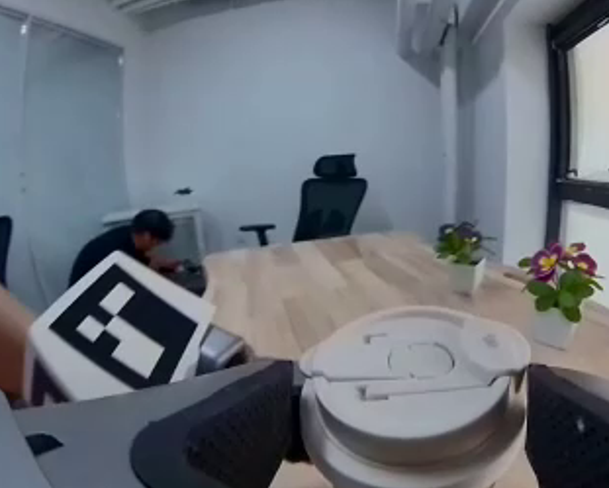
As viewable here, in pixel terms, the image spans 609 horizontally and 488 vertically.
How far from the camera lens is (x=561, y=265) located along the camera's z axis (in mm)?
291

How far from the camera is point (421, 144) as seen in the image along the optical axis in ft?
7.581

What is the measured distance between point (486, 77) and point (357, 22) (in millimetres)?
1383

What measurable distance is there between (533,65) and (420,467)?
5.786ft

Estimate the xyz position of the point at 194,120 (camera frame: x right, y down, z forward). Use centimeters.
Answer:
(-110.7, -115.9, 281.8)

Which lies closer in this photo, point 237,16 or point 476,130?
point 476,130

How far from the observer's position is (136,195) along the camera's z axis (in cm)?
318.3

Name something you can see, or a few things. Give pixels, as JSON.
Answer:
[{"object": "lid", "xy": [410, 383]}]

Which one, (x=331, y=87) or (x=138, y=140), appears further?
(x=138, y=140)

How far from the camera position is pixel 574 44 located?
0.813 metres

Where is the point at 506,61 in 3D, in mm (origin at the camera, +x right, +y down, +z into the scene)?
(963, -942, 1097)

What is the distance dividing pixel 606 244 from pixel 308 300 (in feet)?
4.096

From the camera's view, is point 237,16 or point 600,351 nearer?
point 600,351

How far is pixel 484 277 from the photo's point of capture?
0.603 m

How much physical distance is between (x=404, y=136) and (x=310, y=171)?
2.914 ft

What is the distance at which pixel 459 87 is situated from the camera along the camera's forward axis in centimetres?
181.0

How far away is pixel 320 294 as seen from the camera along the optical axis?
25.70 inches

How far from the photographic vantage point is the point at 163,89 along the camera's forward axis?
2841 mm
